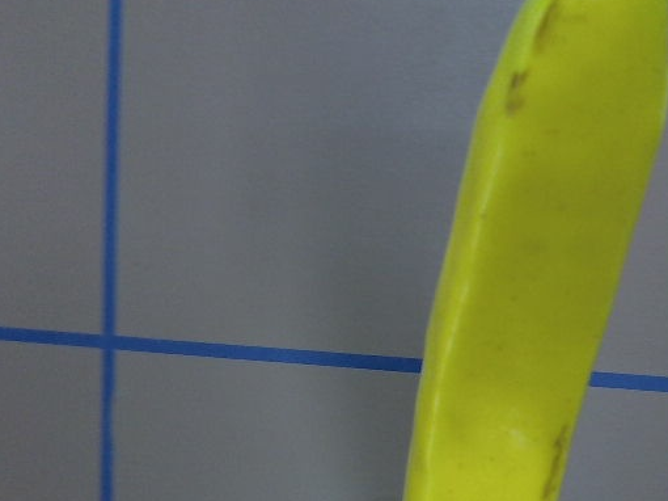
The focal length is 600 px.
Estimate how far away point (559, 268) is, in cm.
11.0
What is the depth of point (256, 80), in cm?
42.2
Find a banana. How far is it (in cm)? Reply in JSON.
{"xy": [566, 135], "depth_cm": 10.0}
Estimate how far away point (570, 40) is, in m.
0.10
